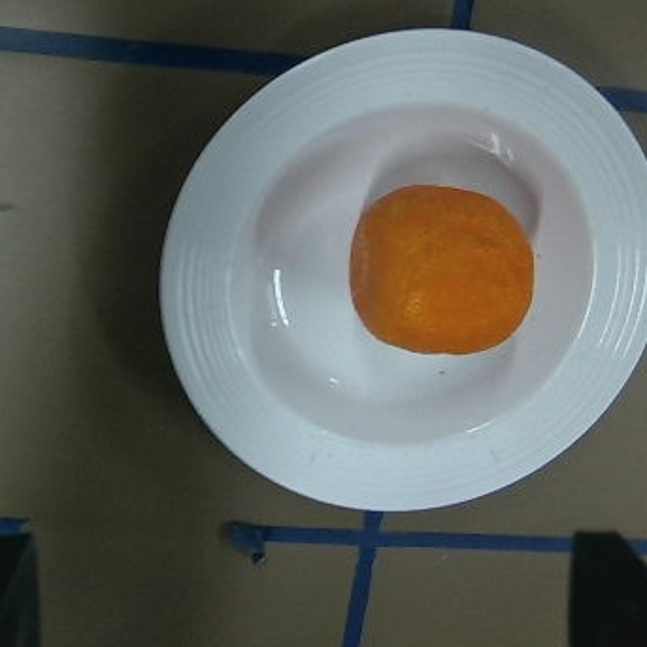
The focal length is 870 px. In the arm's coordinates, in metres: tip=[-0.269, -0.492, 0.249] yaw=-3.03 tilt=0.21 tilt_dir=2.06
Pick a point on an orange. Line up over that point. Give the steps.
Orange: pixel (442, 257)
Going straight down, the gripper lands at: (214, 221)
Gap right in the image ~ 0.090 m
Gap up in the image ~ -0.007 m
Image right, in the arm's axes = (cos(yaw), sin(yaw)) = (cos(-3.03), sin(-3.03)) = (-0.994, -0.111)
Image up, in the arm's axes = (-sin(yaw), cos(yaw)) = (0.111, -0.994)
Move = gap right * image right + gap up * image up = 0.090 * (-0.994, -0.111) + (-0.007) * (0.111, -0.994) = (-0.090, -0.003) m
New position = tip + move = (-0.269, -0.492) + (-0.090, -0.003) = (-0.359, -0.495) m
Distance to move = sqrt((-0.090)**2 + (-0.003)**2) = 0.090 m
Lined up before the move (within 0.02 m)? 0.090 >= 0.02, so no
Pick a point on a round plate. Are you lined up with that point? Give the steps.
Round plate: pixel (363, 423)
Going straight down, the gripper lands at: (214, 221)
Gap right in the image ~ 0.072 m
Gap up in the image ~ -0.108 m
Image right, in the arm's axes = (cos(yaw), sin(yaw)) = (cos(-3.03), sin(-3.03)) = (-0.994, -0.111)
Image up, in the arm's axes = (-sin(yaw), cos(yaw)) = (0.111, -0.994)
Move = gap right * image right + gap up * image up = 0.072 * (-0.994, -0.111) + (-0.108) * (0.111, -0.994) = (-0.084, 0.099) m
New position = tip + move = (-0.269, -0.492) + (-0.084, 0.099) = (-0.353, -0.393) m
Distance to move = sqrt((-0.084)**2 + 0.099**2) = 0.130 m
Lined up (within 0.02 m)? 0.130 >= 0.02, so no
